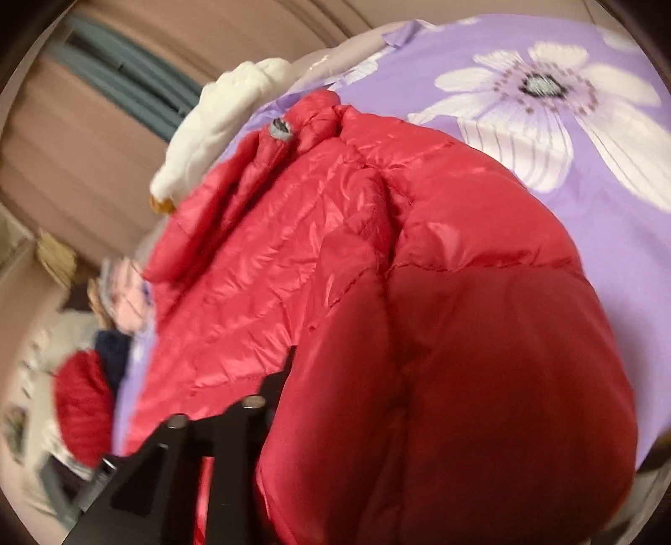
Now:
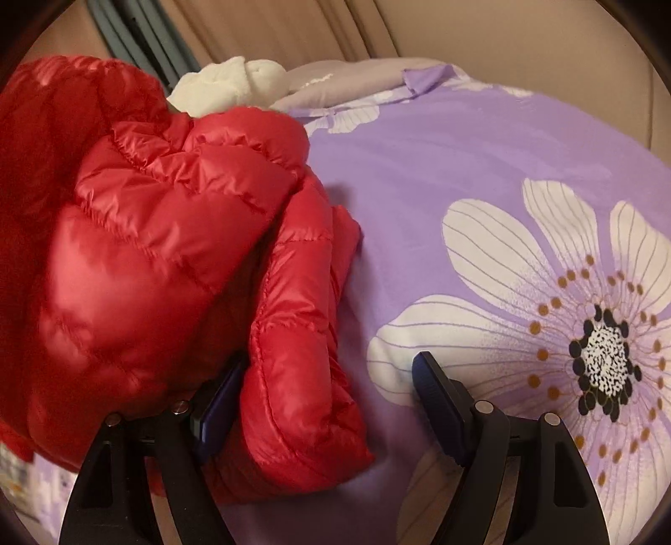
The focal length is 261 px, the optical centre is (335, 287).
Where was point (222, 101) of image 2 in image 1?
[245, 96]
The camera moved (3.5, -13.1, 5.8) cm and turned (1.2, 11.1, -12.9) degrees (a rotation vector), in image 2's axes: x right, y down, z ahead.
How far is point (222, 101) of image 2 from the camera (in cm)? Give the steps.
In image 1: (245, 96)
Lens distortion: too large to triangulate
Estimated depth ≈ 42.5 cm
